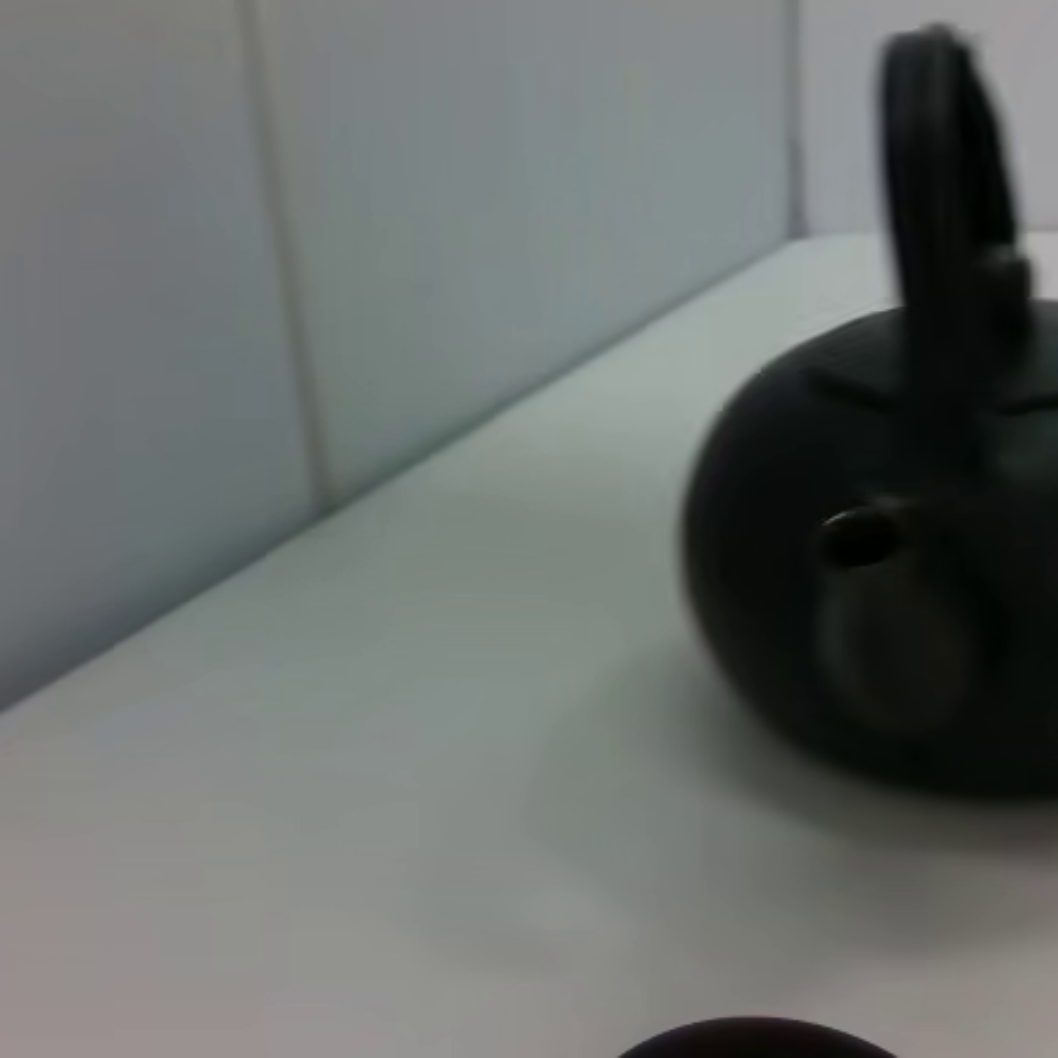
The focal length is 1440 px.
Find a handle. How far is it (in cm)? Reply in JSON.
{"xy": [966, 272], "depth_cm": 27.6}
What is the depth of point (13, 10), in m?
0.40
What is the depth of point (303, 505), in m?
0.52
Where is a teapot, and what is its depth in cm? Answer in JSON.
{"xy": [933, 505], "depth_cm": 27.8}
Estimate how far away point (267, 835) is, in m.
0.34
